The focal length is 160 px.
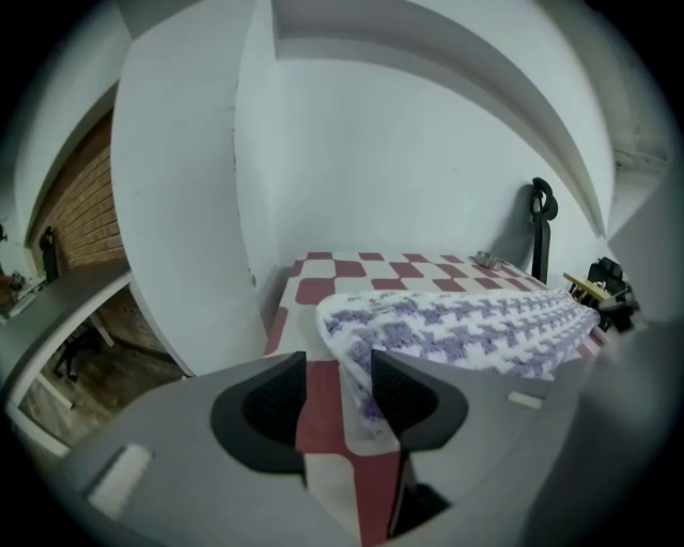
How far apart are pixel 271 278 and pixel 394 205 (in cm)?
42.0

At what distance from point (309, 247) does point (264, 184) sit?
0.709 feet

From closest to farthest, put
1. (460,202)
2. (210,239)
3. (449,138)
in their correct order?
(210,239), (449,138), (460,202)

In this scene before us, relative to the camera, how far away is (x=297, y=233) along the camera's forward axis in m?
0.46

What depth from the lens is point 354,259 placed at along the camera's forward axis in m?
0.41

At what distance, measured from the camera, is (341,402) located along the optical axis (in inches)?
4.70

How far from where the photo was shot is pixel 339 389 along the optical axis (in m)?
0.13

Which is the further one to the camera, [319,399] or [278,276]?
[278,276]

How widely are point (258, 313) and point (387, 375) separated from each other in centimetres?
33.8

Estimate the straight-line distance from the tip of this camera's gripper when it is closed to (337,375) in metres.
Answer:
0.06

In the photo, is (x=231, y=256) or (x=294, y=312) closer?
(x=294, y=312)

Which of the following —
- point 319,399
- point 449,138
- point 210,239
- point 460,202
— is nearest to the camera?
point 319,399

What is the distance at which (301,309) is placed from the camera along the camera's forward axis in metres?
0.23

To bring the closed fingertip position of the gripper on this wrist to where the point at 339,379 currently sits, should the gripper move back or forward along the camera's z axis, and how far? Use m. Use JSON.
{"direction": "forward", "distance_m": 0.029}

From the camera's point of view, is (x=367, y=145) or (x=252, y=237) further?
(x=367, y=145)

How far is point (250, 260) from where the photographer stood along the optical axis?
0.971 feet

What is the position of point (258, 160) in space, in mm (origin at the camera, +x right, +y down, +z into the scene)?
(-183, -250, 288)

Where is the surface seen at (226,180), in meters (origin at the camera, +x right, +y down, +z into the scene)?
(-0.195, -0.160, 0.215)

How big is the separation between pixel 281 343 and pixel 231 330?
11.31 inches

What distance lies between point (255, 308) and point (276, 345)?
0.20 metres

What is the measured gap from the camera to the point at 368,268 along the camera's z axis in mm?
363

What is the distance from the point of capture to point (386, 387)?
90mm

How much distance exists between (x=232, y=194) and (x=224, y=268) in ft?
0.49

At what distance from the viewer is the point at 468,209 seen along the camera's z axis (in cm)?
47.9

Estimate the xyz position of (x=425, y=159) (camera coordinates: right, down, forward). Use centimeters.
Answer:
(25.4, -34.6, 39.3)

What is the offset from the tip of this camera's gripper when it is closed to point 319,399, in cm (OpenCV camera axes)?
(-2.8, 5.7, 1.1)

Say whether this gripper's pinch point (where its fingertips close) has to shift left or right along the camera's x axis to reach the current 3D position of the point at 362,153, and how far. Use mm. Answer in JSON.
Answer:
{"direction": "right", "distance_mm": 50}
